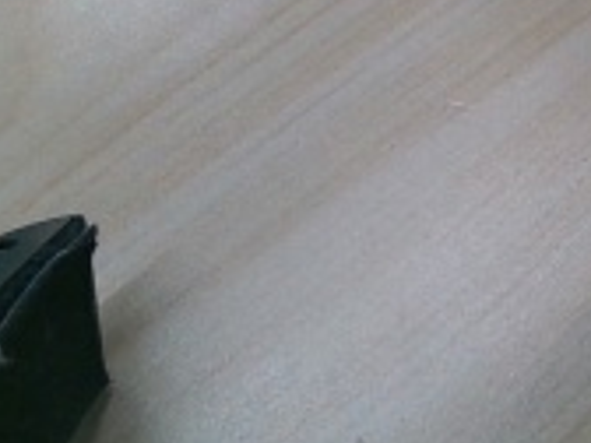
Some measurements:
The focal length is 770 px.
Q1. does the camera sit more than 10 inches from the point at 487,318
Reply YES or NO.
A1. NO

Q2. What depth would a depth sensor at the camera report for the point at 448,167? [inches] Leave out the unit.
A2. 5.6

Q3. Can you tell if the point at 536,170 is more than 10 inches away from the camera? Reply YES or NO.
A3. NO

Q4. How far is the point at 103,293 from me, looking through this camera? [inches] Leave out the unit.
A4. 5.4

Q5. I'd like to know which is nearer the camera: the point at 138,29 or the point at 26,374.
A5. point at 26,374

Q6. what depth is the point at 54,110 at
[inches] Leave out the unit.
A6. 6.1

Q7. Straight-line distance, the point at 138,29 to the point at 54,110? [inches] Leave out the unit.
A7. 1.0

